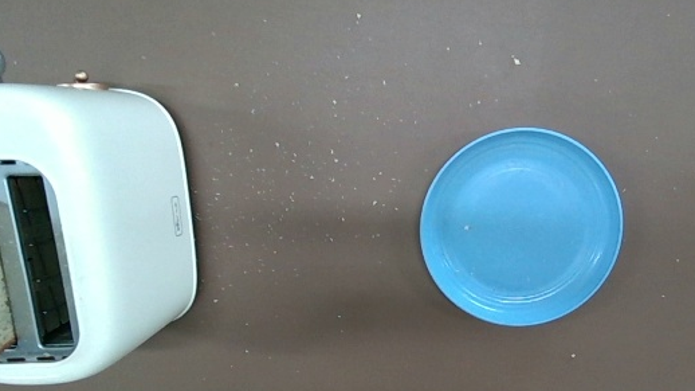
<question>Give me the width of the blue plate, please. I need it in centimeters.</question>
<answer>20.0 cm.</answer>
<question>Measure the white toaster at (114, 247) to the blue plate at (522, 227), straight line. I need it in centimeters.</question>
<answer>35.9 cm.</answer>
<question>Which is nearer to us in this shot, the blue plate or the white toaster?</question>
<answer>The white toaster.</answer>
